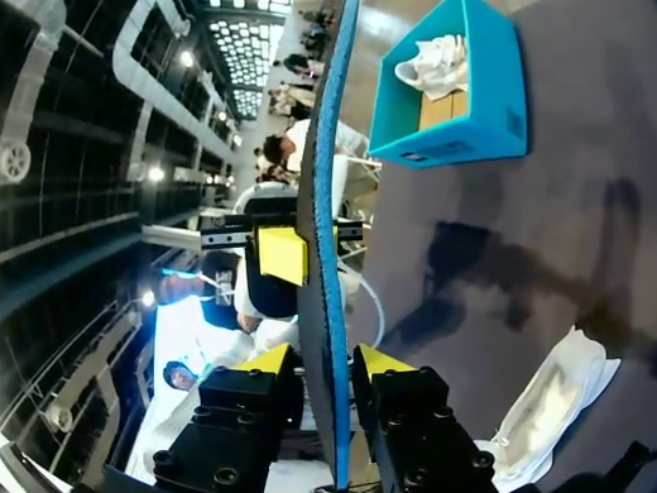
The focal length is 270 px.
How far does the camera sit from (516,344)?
1.008 feet

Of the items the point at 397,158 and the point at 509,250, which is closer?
the point at 509,250

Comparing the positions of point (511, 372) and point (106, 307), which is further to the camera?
point (106, 307)

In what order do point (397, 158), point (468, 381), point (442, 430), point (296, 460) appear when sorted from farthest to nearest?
point (296, 460)
point (397, 158)
point (468, 381)
point (442, 430)

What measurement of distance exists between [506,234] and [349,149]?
1.806 metres

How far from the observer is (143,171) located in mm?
5200

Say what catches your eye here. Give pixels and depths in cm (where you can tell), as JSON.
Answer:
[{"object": "teal shoebox", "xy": [459, 127], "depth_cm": 32.0}, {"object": "white shoe", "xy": [554, 406]}]

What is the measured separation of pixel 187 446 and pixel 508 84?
0.514 metres

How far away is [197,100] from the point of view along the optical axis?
6267 millimetres

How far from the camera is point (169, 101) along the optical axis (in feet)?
17.067

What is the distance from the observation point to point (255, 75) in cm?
634.6

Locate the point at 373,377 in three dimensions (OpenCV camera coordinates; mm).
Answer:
(15, 45, 83)

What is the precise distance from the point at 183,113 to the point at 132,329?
232.30 inches

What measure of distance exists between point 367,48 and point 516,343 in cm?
463.7

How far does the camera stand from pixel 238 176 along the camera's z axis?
6.992 m

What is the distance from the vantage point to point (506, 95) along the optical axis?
0.960 ft

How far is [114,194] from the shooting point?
4439 millimetres

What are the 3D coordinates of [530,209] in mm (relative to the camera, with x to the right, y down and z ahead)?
(308, -57, 319)
